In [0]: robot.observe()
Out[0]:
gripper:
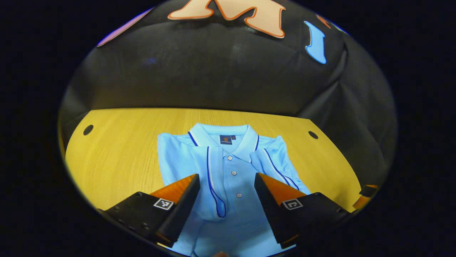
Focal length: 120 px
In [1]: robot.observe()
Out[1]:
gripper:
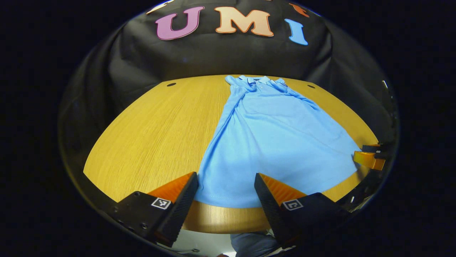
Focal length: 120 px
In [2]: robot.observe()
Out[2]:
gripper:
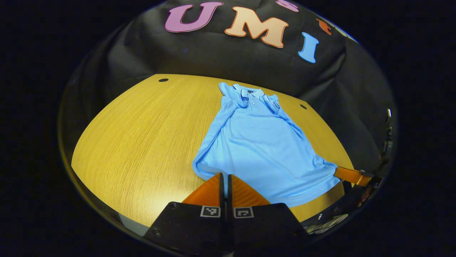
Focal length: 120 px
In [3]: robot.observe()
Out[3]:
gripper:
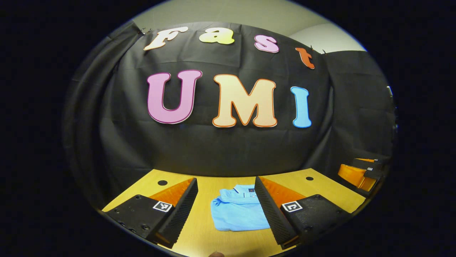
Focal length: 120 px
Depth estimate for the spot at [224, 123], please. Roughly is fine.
Roughly 532 millimeters.
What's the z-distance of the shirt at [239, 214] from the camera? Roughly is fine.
Roughly 278 millimeters.
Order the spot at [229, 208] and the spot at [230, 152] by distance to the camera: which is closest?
The spot at [229, 208].
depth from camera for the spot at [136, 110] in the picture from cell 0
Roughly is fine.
Roughly 267 millimeters.
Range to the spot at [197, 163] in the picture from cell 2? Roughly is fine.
Roughly 196 millimeters.
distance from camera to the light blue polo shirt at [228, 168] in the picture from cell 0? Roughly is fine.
Roughly 184 millimeters.
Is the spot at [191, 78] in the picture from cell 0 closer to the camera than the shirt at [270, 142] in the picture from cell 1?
No.
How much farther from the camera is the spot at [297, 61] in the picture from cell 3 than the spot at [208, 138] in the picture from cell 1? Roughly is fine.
353 millimeters.
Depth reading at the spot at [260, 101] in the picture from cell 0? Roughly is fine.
Roughly 353 millimeters.
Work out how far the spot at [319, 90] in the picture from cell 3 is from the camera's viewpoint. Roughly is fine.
Roughly 560 millimeters.
